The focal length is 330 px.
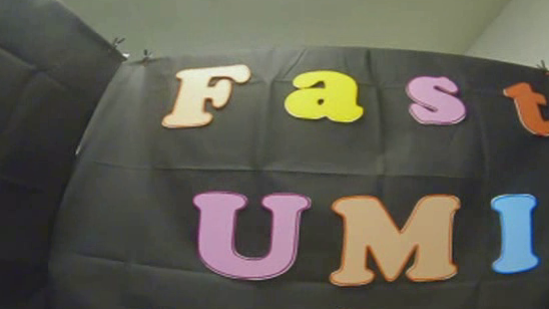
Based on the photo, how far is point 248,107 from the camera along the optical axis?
3.373 feet

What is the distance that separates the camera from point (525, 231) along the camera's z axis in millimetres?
696

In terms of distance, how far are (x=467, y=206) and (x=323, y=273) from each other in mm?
481

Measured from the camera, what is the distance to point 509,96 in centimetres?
82.7

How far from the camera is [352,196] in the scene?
2.819ft

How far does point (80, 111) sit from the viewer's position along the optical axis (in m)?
1.01

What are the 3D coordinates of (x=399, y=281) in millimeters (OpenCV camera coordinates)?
(348, 381, 749)

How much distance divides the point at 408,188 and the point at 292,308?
0.50 meters

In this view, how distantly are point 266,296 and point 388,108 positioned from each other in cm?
74.3

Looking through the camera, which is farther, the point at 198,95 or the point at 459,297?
the point at 198,95

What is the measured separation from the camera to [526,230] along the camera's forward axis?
69.5cm

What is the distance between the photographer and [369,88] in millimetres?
1014

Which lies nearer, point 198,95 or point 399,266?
point 399,266

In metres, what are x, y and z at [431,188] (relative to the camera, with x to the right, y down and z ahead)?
(0.457, 0.099, 0.834)

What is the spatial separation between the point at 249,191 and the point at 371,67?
65.0 cm

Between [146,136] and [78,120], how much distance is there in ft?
0.99

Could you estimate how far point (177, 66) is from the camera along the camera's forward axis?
1.16 m

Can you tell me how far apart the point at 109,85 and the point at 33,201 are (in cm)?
60.6

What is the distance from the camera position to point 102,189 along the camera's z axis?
0.93 m

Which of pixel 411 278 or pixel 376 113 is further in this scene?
pixel 376 113

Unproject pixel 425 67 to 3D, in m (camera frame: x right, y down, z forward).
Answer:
(0.536, -0.363, 1.002)
